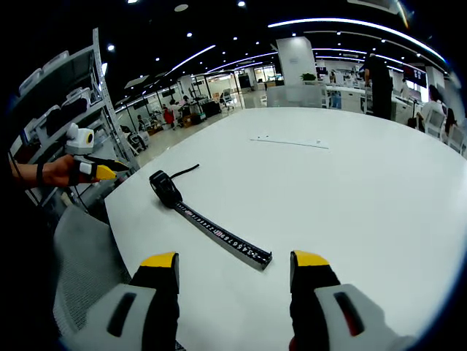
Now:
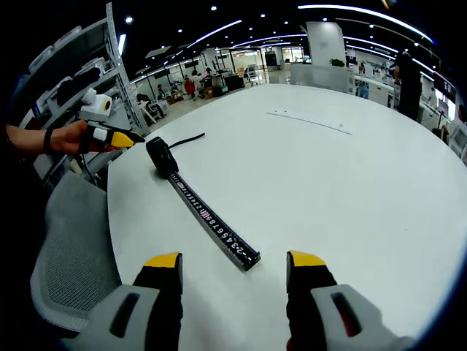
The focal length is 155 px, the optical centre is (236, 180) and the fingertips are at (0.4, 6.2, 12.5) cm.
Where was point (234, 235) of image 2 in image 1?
[248, 245]
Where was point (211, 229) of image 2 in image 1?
[228, 243]
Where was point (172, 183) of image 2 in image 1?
[180, 212]
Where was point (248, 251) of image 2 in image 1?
[261, 254]
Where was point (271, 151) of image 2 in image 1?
[262, 176]
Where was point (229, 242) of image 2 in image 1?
[245, 251]
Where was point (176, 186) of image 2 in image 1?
[184, 214]
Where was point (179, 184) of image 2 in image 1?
[187, 212]
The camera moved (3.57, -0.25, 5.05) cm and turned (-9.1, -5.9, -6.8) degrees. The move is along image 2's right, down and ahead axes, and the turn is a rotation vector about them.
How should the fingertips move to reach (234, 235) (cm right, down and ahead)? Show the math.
Same point in image 1: (248, 245)
Lens distortion: small
Without the rotation = (248, 245) rotated by (9.1, 5.9, 6.8) degrees = (257, 220)
Disparity in x = 257 - 234 = 23 px
Pixels from centre = 257 - 236 = 21 px
Depth = (focal length * move right - pixels from centre * move ahead) / disparity = (155 * 3.57 - 21 * 5.05) / 23 = (553.35 - 106.05) / 23 = 447.3 / 23 = 19.4 cm
Right of the camera: about -0.2 cm
Down from the camera: about 7.2 cm
From the fingertips = (right, down, depth) - fingertips = (-0.2, 7.2, 19.4) - (0.4, 6.2, 12.5) = (-0.6, 1.0, 6.9) cm
Would the fingertips close on that exact spot? no
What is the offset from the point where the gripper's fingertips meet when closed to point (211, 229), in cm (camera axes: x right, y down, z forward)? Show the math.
Same point in image 1: (228, 243)
Lens distortion: small
Without the rotation = (228, 243) rotated by (9.1, 5.9, 6.8) degrees = (238, 215)
Disparity in x = 238 - 211 = 27 px
Pixels from centre = 238 - 236 = 2 px
Depth = (focal length * move right - pixels from centre * move ahead) / disparity = (155 * 3.57 - 2 * 5.05) / 27 = (553.35 - 10.1) / 27 = 543.25 / 27 = 20.1 cm
Right of the camera: about -3.3 cm
Down from the camera: about 6.6 cm
From the fingertips = (right, down, depth) - fingertips = (-3.3, 6.6, 20.1) - (0.4, 6.2, 12.5) = (-3.7, 0.4, 7.6) cm
Would the fingertips close on that exact spot? no
